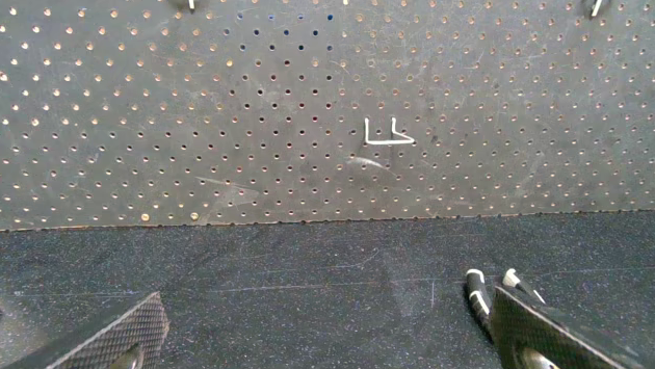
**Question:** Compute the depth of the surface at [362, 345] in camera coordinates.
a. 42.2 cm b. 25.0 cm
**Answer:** b

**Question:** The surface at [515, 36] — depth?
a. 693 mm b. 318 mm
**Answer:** b

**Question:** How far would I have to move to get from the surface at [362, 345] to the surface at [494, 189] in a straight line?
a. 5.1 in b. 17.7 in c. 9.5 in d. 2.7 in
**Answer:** c

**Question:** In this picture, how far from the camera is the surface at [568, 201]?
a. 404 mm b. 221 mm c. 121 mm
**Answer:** a

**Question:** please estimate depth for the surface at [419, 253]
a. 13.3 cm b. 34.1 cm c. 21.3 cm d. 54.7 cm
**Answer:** b

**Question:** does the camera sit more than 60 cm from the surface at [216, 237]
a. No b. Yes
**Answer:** a

